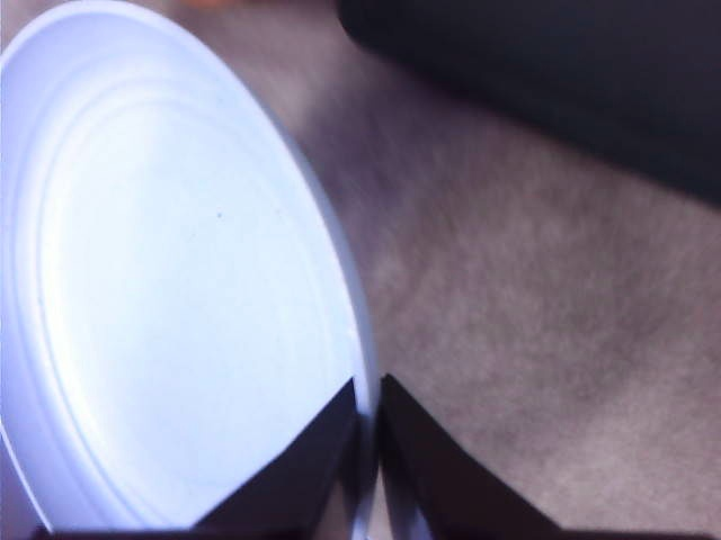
1. Looking at this photo, is the point at (507, 84) farther from the camera than the point at (167, 55)? (yes/no)
Yes.
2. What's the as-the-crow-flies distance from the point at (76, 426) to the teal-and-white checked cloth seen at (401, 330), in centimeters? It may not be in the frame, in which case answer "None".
None
